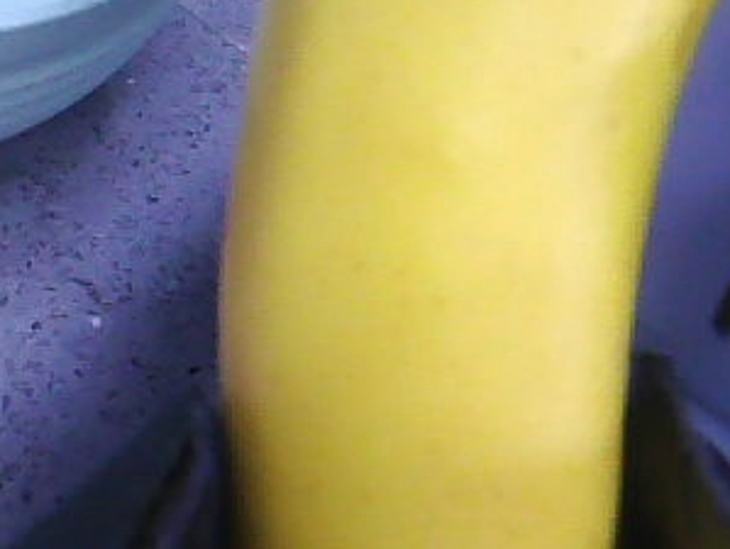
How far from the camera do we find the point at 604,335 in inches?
4.08

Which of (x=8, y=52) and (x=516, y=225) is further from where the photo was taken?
(x=8, y=52)

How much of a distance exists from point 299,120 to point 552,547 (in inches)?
1.68

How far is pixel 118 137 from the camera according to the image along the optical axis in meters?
0.343

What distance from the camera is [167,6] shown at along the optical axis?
0.275 meters

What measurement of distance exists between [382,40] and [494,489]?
0.038 m

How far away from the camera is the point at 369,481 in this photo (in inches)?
3.98

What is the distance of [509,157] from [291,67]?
0.065 feet

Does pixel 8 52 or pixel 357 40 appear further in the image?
pixel 8 52

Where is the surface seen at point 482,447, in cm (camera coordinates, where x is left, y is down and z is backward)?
(-1.0, 1.4, -10.0)

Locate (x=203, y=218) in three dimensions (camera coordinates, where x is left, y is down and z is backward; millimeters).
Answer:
(45, -16, -337)

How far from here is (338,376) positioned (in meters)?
0.100

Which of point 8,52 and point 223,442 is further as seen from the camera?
point 8,52

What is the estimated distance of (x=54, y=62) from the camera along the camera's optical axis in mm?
250

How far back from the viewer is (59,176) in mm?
330

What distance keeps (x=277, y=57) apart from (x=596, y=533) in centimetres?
5.0

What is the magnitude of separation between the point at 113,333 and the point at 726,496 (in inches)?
9.16

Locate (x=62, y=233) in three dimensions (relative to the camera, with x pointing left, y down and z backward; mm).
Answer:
(79, -11, -320)

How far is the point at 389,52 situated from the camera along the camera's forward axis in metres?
0.096

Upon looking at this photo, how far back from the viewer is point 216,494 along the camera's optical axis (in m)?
0.110
